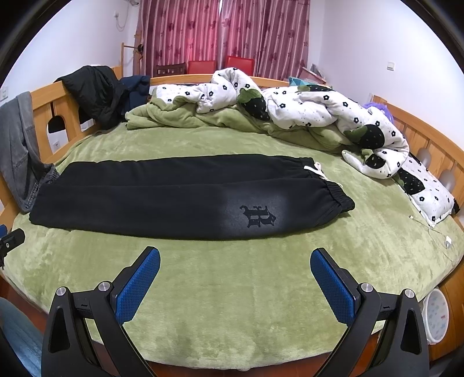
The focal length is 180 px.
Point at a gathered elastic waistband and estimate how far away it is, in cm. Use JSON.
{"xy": [340, 200], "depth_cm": 40.4}
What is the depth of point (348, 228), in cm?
37.7
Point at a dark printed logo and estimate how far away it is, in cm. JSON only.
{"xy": [258, 217], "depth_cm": 36.5}
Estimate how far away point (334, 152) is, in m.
0.737
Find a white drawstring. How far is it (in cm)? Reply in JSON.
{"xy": [315, 170], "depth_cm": 50.7}
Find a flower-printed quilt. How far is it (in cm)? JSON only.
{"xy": [313, 110], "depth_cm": 63.5}
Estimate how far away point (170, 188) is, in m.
0.395
